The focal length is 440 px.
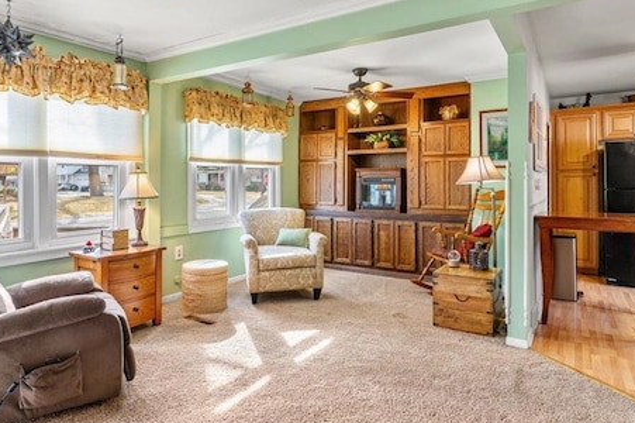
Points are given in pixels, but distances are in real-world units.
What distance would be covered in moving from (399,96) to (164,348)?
355cm

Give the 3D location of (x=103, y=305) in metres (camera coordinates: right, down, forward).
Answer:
(-1.13, 0.50, 2.28)

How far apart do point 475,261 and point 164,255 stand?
3.02 m

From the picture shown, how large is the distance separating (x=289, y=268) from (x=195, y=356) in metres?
1.60

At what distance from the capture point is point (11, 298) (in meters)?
2.62

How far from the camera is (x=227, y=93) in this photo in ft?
16.8

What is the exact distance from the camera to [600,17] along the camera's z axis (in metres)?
3.34

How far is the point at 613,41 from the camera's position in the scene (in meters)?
3.88

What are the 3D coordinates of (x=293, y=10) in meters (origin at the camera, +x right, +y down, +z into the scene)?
(-0.18, -1.44, 3.21)

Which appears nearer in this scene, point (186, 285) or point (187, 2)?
point (187, 2)

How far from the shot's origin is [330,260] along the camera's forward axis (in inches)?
252

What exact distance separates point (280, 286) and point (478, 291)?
1888mm

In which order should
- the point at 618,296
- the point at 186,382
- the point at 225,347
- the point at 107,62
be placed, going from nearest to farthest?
the point at 186,382 < the point at 225,347 < the point at 107,62 < the point at 618,296

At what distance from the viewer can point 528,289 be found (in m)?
3.37

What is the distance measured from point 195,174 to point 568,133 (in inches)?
187

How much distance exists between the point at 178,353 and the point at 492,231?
2.96 metres

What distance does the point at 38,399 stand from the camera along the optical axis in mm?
2128

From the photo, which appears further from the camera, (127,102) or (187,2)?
(127,102)

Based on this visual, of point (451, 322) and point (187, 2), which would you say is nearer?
point (187, 2)

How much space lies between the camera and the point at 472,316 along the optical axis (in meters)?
3.61

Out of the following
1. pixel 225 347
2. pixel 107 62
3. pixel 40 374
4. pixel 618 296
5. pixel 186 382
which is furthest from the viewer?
pixel 618 296

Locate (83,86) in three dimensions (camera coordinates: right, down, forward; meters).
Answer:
(-1.96, -1.04, 3.66)

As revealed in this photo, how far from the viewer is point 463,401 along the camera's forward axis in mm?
2453
